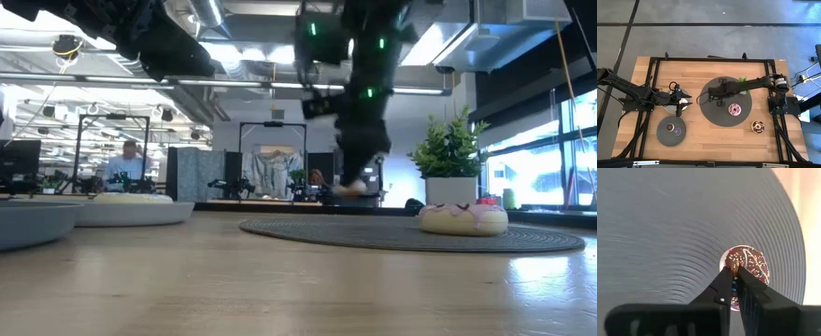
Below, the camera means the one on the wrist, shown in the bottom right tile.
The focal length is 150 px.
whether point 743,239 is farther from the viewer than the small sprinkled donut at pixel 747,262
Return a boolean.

true

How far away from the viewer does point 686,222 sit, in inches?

It's 5.0 inches away.

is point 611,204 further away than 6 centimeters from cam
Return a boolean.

true

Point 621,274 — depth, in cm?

Close to 11.6 centimeters.

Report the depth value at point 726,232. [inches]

Roughly 5.5 inches from the viewpoint.

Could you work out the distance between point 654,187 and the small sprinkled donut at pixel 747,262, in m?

Around 0.090 meters, point to point.

